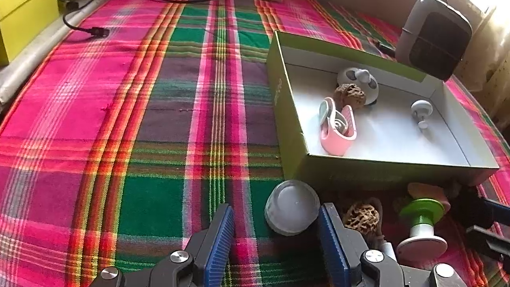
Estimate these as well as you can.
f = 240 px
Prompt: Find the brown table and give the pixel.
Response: The camera can't see the brown table from here.

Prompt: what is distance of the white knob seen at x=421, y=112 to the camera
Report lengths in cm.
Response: 23.2 centimetres

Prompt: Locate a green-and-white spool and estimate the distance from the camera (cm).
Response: x=422, y=219, 12.9 centimetres

